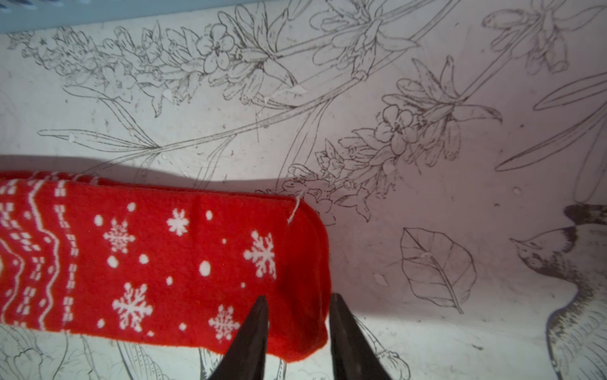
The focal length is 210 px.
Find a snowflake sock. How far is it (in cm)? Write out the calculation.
Pixel: (144, 264)
Edges: (154, 343), (170, 188)
Size in the image = sqrt((170 - 154)**2 + (343 - 188)**2) = 156 px
Physical size ~ 7.8 cm
Depth = focal length * physical size / size in the image = 210 * 7.8 / 156 = 10.5 cm
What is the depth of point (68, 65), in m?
0.12
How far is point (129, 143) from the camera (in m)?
0.12
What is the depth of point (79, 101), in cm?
12.7
